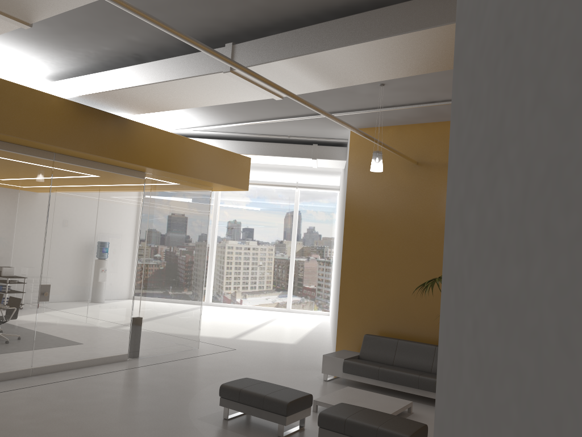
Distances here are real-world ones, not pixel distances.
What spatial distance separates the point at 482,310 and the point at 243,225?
665 inches

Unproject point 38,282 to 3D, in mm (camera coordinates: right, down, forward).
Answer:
(-3691, 936, 7381)

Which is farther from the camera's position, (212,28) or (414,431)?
(212,28)

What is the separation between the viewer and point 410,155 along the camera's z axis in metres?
8.94

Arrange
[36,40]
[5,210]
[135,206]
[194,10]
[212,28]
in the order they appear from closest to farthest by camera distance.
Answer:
1. [194,10]
2. [212,28]
3. [36,40]
4. [5,210]
5. [135,206]

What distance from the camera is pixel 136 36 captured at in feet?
19.9

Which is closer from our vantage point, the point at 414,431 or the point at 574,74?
the point at 574,74

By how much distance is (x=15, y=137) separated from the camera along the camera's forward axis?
6589 millimetres

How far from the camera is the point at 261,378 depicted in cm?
816

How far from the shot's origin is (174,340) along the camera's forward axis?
379 inches

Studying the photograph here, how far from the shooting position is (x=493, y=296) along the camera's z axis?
3.32 ft

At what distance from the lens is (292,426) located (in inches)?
237

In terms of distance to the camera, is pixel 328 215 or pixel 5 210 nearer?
pixel 5 210

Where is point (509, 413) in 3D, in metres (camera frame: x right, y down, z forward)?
(0.39, 0.34, 0.89)

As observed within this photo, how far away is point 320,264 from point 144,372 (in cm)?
1018

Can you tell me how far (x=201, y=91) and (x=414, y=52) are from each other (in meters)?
2.83

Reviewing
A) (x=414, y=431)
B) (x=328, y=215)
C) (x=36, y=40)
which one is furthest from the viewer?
(x=328, y=215)

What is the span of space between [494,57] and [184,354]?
9273 mm

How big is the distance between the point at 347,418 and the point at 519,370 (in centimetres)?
468

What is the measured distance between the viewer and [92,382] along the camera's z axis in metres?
7.25

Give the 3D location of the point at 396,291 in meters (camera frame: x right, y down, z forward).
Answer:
(1.85, 1.27, 8.84)

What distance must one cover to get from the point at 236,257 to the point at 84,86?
11175 millimetres

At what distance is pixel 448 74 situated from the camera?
6.52m
